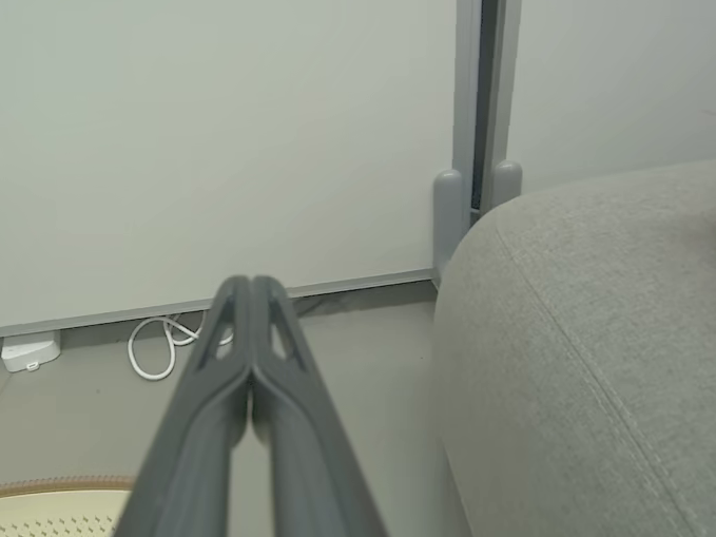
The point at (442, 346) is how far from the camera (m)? About 0.496 m.
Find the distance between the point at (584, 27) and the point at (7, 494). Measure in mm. About 831 mm.
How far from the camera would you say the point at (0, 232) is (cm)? About 68.3 cm.
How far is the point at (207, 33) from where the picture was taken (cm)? About 59.8 cm.
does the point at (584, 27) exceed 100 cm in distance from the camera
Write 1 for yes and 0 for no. 0
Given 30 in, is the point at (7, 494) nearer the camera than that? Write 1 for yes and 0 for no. 1
